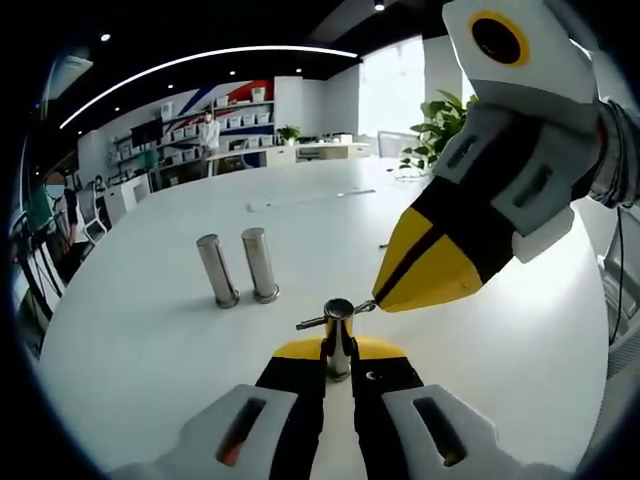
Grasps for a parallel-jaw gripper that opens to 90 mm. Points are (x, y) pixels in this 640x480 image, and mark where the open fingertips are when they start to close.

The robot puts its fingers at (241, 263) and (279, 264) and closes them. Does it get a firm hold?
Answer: Yes

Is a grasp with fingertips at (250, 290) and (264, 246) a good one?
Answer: Yes

